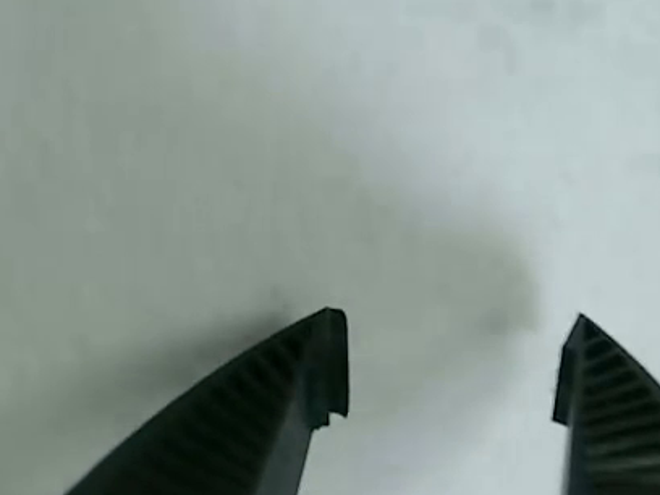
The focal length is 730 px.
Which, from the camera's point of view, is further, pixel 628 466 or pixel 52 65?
pixel 52 65

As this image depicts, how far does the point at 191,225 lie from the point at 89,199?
1.7 centimetres

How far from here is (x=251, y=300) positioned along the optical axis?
13.0 cm

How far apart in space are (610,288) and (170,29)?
91 mm

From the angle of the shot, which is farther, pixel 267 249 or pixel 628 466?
pixel 267 249

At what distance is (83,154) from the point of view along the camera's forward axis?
0.129 meters

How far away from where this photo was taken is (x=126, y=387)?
0.428 feet

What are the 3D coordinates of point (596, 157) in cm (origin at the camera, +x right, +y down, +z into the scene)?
(4.9, -1.7, 13.1)

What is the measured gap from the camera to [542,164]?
131mm

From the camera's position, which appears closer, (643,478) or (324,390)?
(643,478)

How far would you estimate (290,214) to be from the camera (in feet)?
0.427

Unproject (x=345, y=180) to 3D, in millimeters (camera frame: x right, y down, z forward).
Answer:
(3, -12, 130)

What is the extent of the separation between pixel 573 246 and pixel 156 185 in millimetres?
76

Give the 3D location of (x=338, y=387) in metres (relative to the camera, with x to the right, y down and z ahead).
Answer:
(0.002, 0.024, 0.125)

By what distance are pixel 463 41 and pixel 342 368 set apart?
6.2cm

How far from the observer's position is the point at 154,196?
0.129m

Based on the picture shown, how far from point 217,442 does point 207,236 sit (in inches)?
1.65

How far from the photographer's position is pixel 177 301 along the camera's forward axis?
0.130 metres

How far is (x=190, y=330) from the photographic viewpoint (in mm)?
130

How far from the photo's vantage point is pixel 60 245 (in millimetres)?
129
